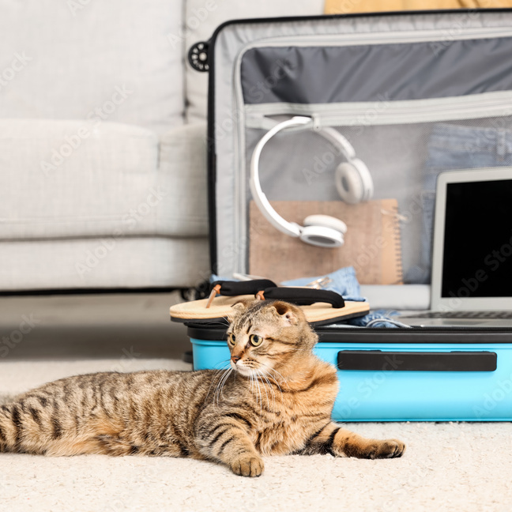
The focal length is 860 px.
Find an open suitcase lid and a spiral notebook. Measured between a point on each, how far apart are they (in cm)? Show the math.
Open suitcase lid: at (391, 103), depth ≈ 150.2 cm
Spiral notebook: at (316, 261), depth ≈ 149.7 cm
Difference across the image ≈ 30.5 cm
Depth difference = 150.2 - 149.7 = 0.5 cm
Total distance = sqrt(difference across the image^2 + depth difference^2) = sqrt(30.5^2 + 0.5^2) = 30.5 cm
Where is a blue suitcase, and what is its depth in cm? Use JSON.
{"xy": [472, 371], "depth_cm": 118.6}
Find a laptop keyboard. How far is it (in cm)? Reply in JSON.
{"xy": [501, 314], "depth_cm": 134.1}
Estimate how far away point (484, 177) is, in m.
1.414
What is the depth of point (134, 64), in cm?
196.1
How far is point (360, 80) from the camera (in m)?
1.492
